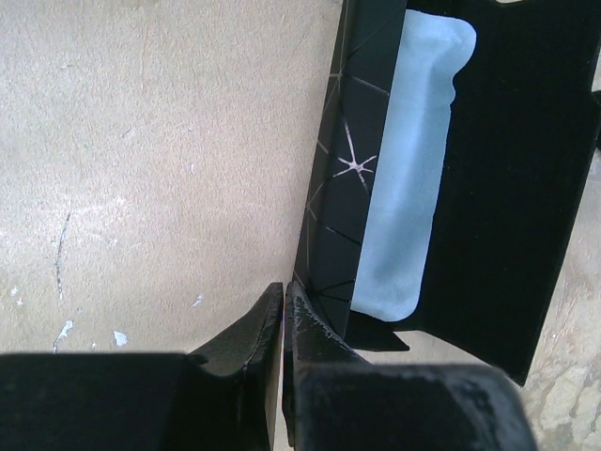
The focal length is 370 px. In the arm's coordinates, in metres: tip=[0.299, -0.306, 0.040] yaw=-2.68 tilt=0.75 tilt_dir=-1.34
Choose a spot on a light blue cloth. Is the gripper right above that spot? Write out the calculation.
Light blue cloth: at (437, 44)
Spot straight below the gripper: (276, 276)
Error right in the image ≈ 0.069 m
Error up in the image ≈ 0.105 m
Image right, in the arm's axes = (cos(yaw), sin(yaw)) = (cos(-2.68), sin(-2.68)) = (-0.895, -0.445)
Image up, in the arm's axes = (-sin(yaw), cos(yaw)) = (0.445, -0.895)
Move = error right · image right + error up · image up = 0.069 · (-0.895, -0.445) + 0.105 · (0.445, -0.895) = (-0.015, -0.125) m
Target = tip + move = (0.299, -0.306) + (-0.015, -0.125) = (0.284, -0.431) m
Distance to move = √((-0.015)² + (-0.125)²) = 0.126 m
Lined up (within 0.02 m)? 0.126 ≥ 0.02, so no
